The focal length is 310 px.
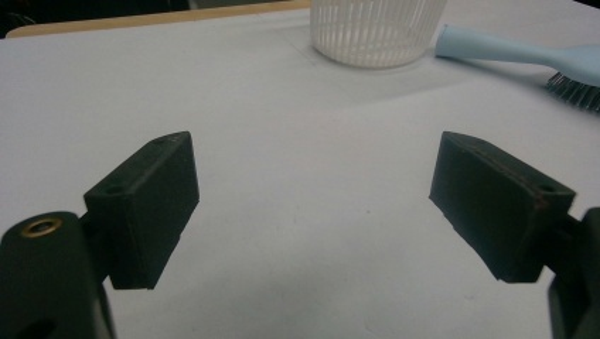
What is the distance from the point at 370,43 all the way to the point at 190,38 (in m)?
0.187

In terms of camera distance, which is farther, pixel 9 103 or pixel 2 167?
pixel 9 103

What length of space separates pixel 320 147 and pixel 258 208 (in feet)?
0.216

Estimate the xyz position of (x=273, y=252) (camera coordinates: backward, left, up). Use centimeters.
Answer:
(-15.1, 1.3, -4.0)

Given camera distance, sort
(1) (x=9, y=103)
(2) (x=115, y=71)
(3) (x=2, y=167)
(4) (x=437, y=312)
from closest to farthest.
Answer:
1. (4) (x=437, y=312)
2. (3) (x=2, y=167)
3. (1) (x=9, y=103)
4. (2) (x=115, y=71)

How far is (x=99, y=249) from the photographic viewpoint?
67 mm

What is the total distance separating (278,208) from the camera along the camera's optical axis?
0.560 ft

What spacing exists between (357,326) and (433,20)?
28.0 cm

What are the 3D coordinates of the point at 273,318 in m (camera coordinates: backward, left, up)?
(-0.129, 0.011, -0.063)

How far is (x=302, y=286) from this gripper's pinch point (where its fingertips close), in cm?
6.6

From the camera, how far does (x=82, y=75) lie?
0.256m

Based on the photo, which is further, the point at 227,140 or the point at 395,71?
the point at 395,71

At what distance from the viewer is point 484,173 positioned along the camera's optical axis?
0.079 meters

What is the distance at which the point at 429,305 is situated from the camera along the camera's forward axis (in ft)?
0.451

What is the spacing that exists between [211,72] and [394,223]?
0.672 ft

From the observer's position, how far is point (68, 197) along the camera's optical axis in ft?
0.541

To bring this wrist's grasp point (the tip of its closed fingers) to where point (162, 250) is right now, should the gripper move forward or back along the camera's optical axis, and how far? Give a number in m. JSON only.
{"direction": "back", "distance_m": 0.028}

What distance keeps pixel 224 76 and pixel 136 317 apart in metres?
0.204

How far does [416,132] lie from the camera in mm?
231

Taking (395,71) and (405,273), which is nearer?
(405,273)

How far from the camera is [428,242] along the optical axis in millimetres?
162

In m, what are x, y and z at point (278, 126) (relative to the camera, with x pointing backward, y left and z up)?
(-0.224, 0.016, 0.032)

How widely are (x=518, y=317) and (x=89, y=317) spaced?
0.538 ft

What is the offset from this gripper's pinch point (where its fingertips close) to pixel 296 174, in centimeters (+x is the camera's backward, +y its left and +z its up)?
(-8.3, 0.7, -0.7)

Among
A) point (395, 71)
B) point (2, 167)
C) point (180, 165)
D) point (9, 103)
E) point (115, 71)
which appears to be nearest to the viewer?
point (180, 165)

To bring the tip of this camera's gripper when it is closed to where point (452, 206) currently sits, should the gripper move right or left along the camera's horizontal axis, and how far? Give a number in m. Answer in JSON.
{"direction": "right", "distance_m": 0.041}

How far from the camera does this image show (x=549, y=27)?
1.412 ft
